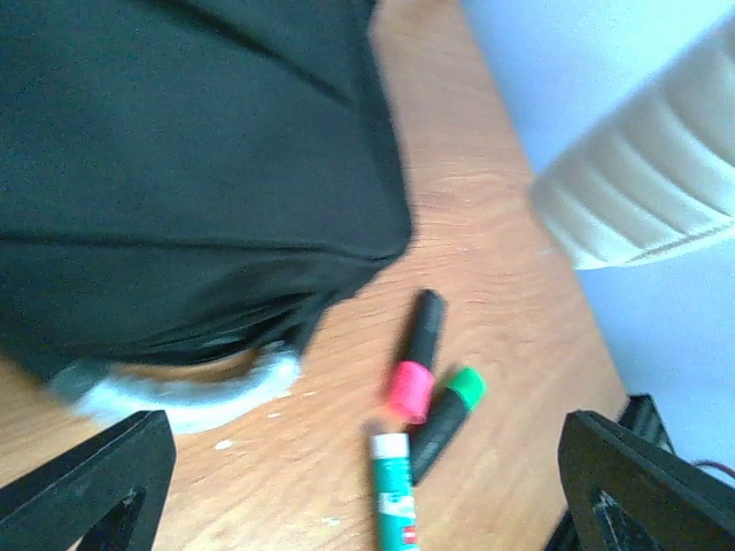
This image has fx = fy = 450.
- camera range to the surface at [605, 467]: 7.6 cm
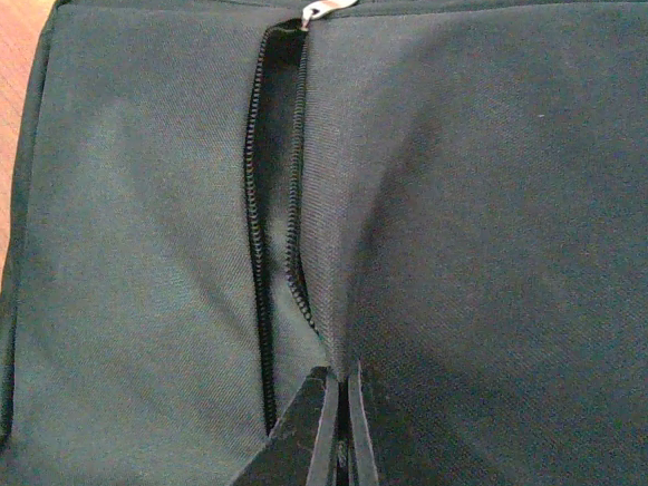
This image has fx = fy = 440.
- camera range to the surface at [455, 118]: 14.4 cm
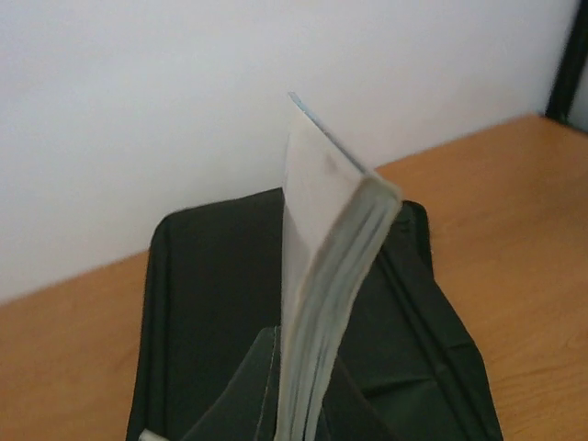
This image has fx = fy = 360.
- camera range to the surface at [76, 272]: 57.4 cm
